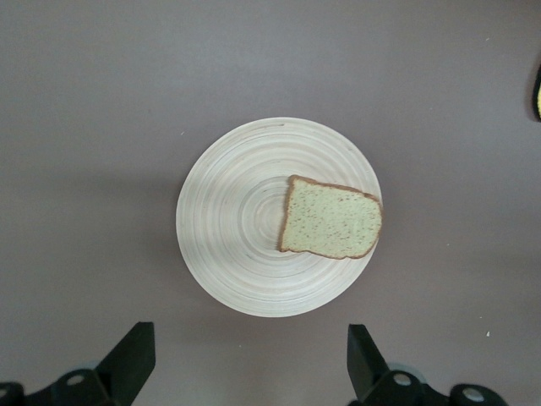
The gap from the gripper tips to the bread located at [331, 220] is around 32.9 cm.
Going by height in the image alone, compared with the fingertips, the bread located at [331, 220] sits higher.
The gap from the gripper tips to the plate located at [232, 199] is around 32.0 cm.
